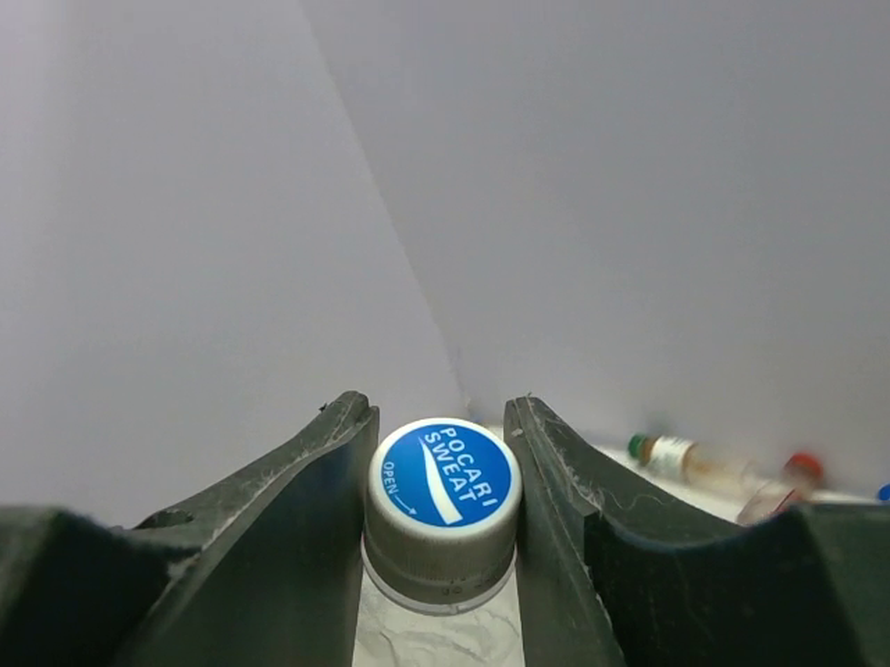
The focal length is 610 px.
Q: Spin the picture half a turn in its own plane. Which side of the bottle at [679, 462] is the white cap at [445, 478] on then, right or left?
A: Right
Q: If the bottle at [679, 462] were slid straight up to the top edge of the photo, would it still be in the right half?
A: Yes
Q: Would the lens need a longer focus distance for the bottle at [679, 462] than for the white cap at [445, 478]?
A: Yes
